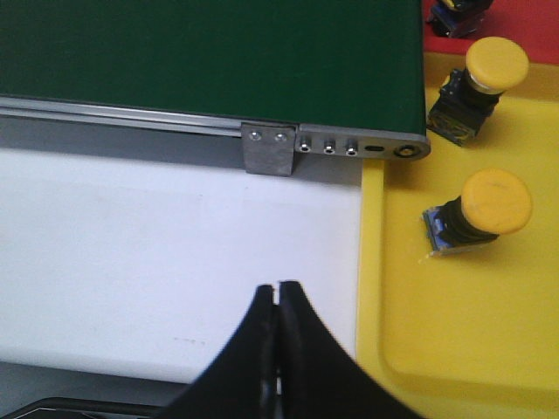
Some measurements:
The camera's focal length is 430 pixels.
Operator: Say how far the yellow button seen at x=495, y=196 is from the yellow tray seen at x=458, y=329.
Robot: 98 mm.
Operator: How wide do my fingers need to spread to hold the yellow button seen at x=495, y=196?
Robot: 36 mm.
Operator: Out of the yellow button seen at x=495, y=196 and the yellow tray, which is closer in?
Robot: The yellow button.
